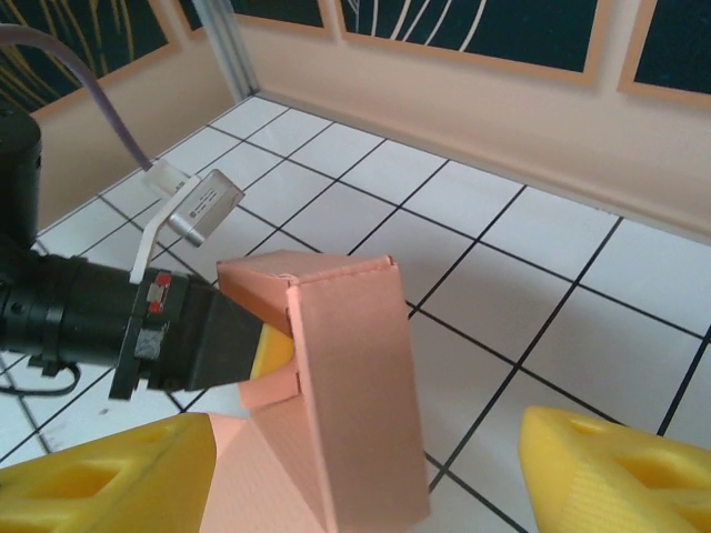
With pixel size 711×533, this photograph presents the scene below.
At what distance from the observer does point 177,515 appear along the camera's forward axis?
7.7cm

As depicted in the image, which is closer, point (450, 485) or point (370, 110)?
point (450, 485)

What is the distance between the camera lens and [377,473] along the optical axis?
0.156m

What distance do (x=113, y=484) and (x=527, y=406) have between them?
0.317 meters

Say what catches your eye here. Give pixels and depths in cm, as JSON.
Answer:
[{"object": "upright wall", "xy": [344, 366], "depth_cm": 14.8}]

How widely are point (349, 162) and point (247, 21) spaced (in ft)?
1.091

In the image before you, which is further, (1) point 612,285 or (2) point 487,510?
(1) point 612,285

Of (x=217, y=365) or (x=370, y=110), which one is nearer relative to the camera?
(x=217, y=365)

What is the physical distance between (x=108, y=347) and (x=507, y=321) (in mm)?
297

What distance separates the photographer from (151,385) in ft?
0.799

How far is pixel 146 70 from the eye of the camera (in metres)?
0.684

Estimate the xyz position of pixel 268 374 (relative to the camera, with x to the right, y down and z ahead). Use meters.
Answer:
(-0.055, 0.066, 0.279)

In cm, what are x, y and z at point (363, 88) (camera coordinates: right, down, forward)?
(1.2, -25.5, 61.1)

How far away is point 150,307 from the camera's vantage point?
0.730 ft

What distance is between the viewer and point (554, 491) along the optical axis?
7.8 centimetres

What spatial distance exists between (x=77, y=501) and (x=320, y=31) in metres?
0.650

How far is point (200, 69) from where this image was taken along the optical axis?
0.744 m

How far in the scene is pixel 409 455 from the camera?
161 mm
